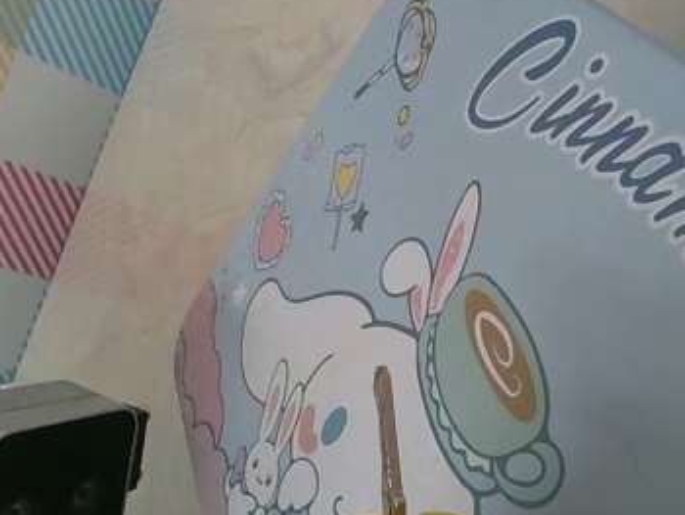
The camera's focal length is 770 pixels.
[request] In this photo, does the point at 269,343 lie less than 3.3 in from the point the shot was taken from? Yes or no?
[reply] No
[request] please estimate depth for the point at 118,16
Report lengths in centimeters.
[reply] 68.3
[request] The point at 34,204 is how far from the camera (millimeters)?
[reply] 681
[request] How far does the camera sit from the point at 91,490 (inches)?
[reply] 7.3
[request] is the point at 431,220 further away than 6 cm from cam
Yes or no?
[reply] Yes
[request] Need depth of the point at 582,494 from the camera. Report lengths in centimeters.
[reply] 9.0
